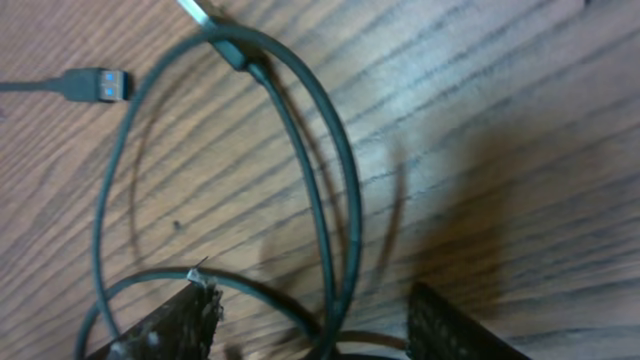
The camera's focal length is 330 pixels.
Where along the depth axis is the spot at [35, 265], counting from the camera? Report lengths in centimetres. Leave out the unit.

18.2

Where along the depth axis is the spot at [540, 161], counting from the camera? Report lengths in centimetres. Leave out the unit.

8.6

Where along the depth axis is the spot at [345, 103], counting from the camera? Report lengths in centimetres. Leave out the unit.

10.4

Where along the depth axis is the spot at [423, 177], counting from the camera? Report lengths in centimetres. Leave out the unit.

9.8

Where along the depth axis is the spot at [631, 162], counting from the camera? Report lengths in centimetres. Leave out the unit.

7.9

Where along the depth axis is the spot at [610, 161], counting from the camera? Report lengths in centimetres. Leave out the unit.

8.1

